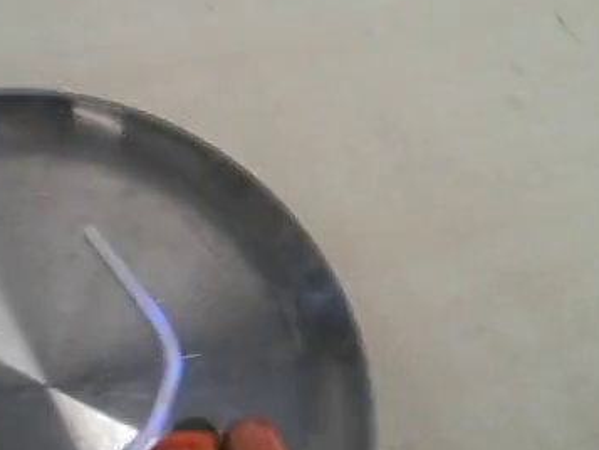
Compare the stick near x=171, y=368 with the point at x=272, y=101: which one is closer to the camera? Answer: Looks like the stick near x=171, y=368.
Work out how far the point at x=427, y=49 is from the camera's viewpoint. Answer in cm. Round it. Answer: 47 cm.
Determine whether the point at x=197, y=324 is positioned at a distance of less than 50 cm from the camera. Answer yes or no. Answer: yes
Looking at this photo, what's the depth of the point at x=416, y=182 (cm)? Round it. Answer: 42 cm or so.
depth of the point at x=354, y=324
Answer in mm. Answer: That's 352 mm.
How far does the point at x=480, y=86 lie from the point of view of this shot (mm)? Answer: Depth: 465 mm.
